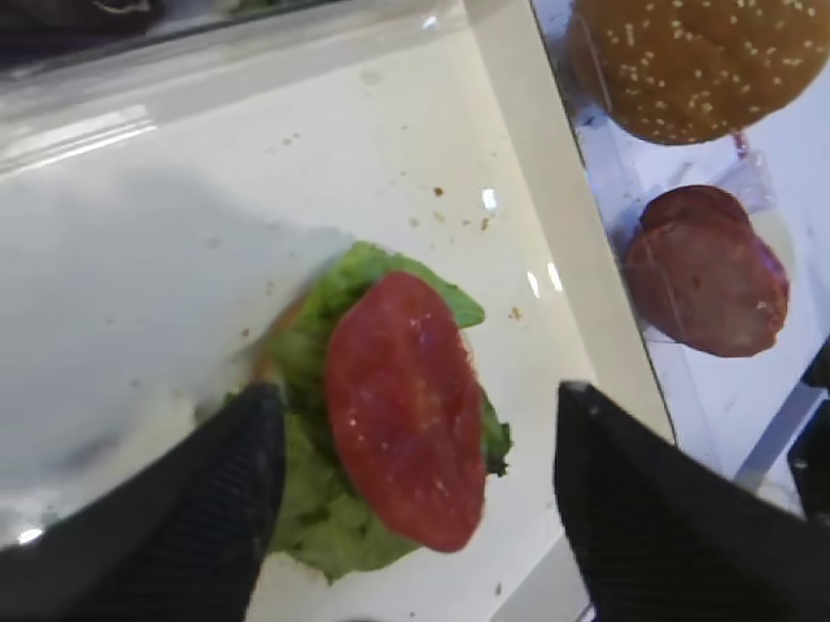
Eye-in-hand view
Compute the lateral displacement of the tomato slice @ (405, 408) from the center of the fingertips.
4 mm to the left
Along the approach axis only, how far from the fingertips to the tomato slice @ (405, 408)?
[A] 28 mm
[B] 47 mm
[C] 17 mm
[D] 10 mm
B
